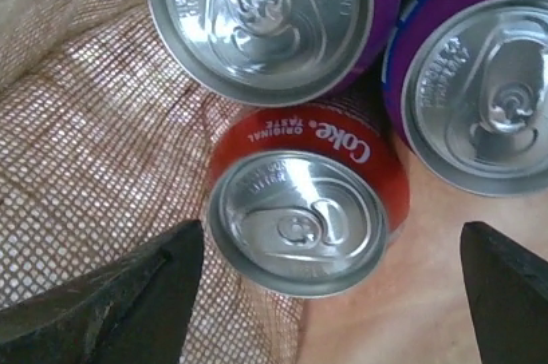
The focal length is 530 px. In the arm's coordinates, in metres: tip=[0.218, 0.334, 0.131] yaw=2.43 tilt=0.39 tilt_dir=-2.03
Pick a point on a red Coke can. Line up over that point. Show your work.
Red Coke can: at (299, 213)
Going straight down, the gripper lands at: (333, 218)
Offset right in the picture ≈ -0.009 m
Offset up in the picture ≈ 0.001 m
Picture right, in the arm's axes = (cos(yaw), sin(yaw)) = (cos(2.43), sin(2.43)) = (-0.757, 0.653)
Picture up, in the arm's axes = (-sin(yaw), cos(yaw)) = (-0.653, -0.757)
Move = offset right × picture right + offset up × picture up = -0.009 × (-0.757, 0.653) + 0.001 × (-0.653, -0.757) = (0.006, -0.007) m
Target = tip + move = (0.218, 0.334) + (0.006, -0.007) = (0.224, 0.327) m
Length of the move = √(0.006² + (-0.007)²) = 0.009 m
Lined up already (within 0.02 m)? 0.009 < 0.02, so yes
